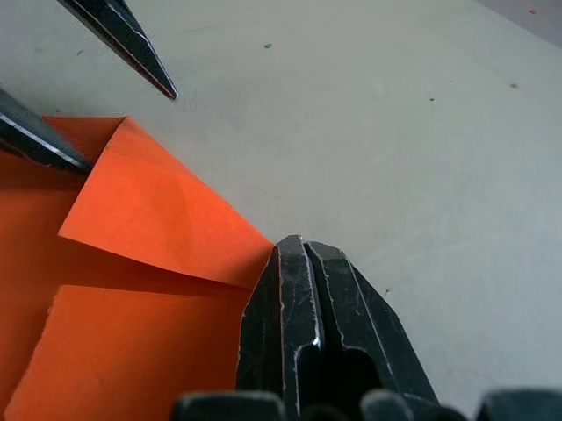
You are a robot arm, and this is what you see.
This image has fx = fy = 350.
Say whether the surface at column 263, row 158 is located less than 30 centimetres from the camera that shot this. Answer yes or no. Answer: Yes.
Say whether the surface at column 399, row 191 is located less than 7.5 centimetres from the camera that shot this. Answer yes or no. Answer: No.
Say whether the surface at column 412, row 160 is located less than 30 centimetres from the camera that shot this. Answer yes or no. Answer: Yes.
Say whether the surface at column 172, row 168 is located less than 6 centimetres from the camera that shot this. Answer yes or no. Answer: No.
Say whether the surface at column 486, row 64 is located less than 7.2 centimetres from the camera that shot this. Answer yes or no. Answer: No.
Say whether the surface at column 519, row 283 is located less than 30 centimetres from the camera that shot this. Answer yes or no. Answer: Yes.
